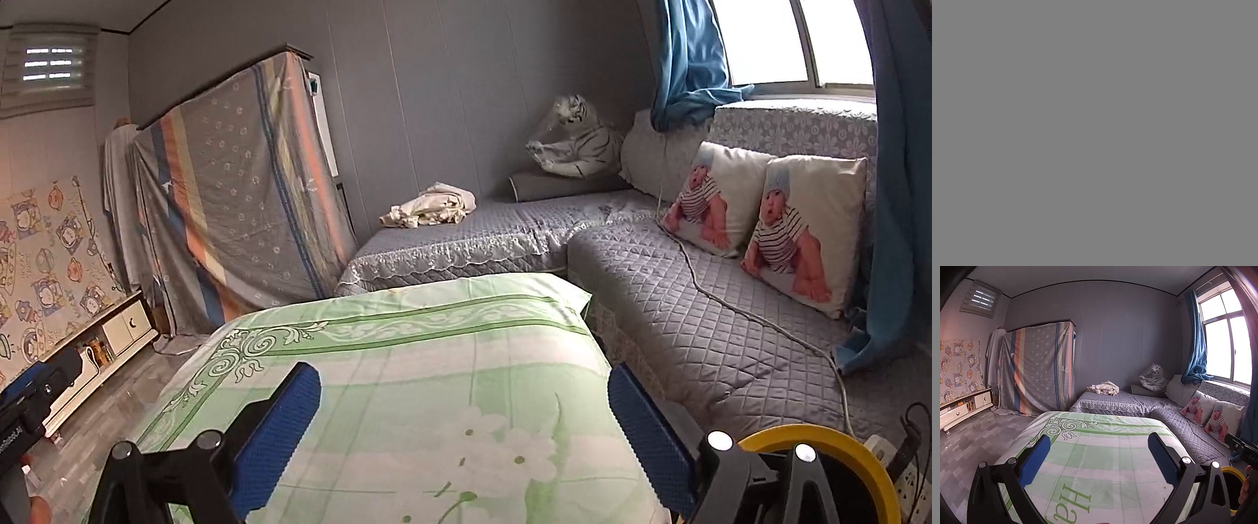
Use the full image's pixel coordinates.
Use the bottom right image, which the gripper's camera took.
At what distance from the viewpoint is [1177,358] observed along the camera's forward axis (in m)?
2.125

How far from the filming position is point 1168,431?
22.28 inches

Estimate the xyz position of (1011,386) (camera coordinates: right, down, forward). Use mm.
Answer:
(-1677, -285, 1893)

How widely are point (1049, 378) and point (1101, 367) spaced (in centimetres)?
98.9

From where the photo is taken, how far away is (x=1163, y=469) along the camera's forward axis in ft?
0.254

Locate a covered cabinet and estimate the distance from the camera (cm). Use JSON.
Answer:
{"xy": [1035, 365], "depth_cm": 180.5}

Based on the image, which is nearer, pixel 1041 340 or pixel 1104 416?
pixel 1104 416

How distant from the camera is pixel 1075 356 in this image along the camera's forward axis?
7.346ft

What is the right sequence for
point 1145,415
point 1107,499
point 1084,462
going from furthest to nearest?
point 1145,415 → point 1084,462 → point 1107,499

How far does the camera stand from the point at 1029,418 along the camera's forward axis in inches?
74.15

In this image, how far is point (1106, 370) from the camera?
2294mm

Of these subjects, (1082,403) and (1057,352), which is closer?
(1082,403)

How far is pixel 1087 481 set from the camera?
28.1cm

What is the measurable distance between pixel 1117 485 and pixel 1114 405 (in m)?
1.196

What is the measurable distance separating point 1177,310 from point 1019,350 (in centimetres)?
348.3

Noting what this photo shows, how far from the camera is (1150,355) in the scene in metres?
2.172

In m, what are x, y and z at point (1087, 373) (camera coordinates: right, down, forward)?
(-0.238, -0.533, 2.317)

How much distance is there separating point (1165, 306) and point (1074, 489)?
324.4 cm
